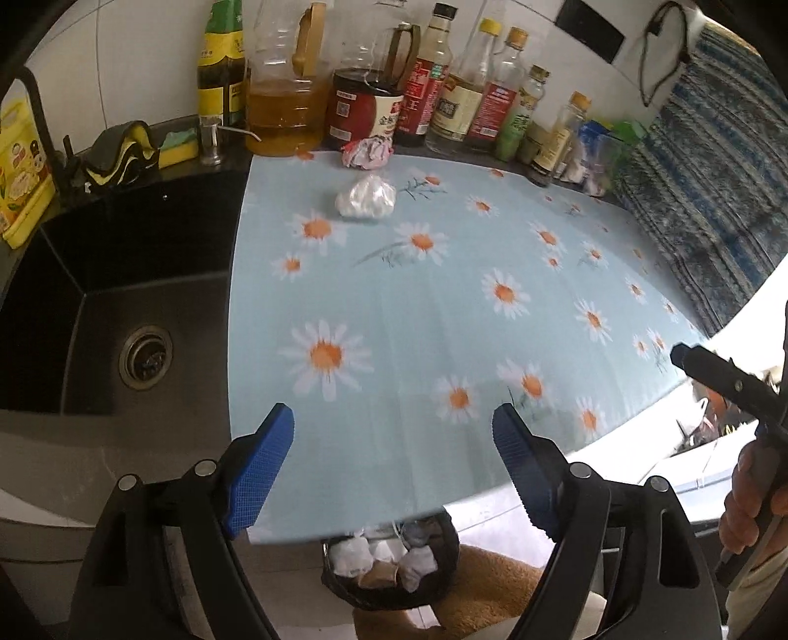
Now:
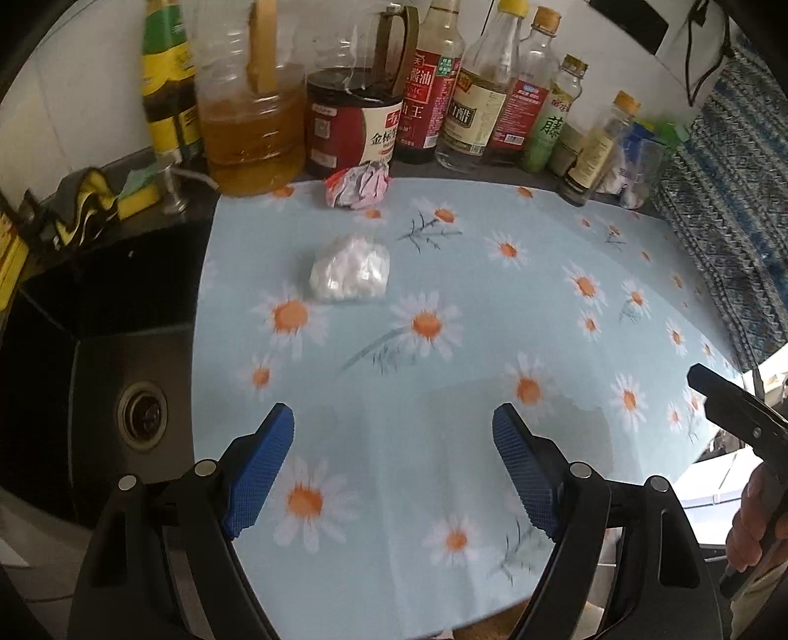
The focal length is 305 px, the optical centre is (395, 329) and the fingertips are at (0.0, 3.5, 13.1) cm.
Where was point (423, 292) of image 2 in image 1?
[418, 222]
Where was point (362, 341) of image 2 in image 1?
[374, 247]
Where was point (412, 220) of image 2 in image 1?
[408, 181]
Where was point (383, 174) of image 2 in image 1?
[388, 145]
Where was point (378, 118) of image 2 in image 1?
[386, 104]
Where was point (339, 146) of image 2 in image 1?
[354, 124]
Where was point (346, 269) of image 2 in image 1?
[365, 192]
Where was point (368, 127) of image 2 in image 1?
[378, 110]
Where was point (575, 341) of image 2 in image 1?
[541, 269]
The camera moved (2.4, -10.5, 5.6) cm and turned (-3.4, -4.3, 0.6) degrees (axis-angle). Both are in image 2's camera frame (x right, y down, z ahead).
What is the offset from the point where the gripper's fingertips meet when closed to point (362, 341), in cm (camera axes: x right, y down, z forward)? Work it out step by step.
Match in image 1: (374, 247)
Lens distortion: small
With the camera's turn undone = (374, 247) rotated by (3.4, 4.3, -0.6) degrees = (396, 228)
Shift in y = 228 - 341 = -113 px
Pixels from centre = 228 - 329 = -101 px
Depth = (focal length * move down - pixels from centre * move ahead) / shift = (305 * (-10.5) - (-101) * 5.6) / (-113) = (-3202.5 - (-565.6)) / (-113) = -2636.9 / (-113) = 23.3 cm
Right of the camera = (x - centre x) * depth / focal length = (362 - 395) * 23.3 / 305 = -2.5 cm
Down from the camera = (y - centre y) * depth / focal length = (341 - 329) * 23.3 / 305 = 0.9 cm
Offset = (right, down, depth) - fingertips = (-2.5, 0.9, 23.3) - (0.0, 3.5, 13.1) = (-2.5, -2.6, 10.2) cm
Between the fingers? no
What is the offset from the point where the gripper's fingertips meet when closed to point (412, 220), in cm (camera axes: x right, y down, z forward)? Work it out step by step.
Match in image 1: (408, 181)
Lens distortion: too large to triangulate
Estimated depth: about 29.2 cm
Right of the camera: about 1.7 cm
Down from the camera: about -10.9 cm
Offset = (right, down, depth) - fingertips = (1.7, -10.9, 29.2) - (0.0, 3.5, 13.1) = (1.7, -14.4, 16.1) cm
Between the fingers? no
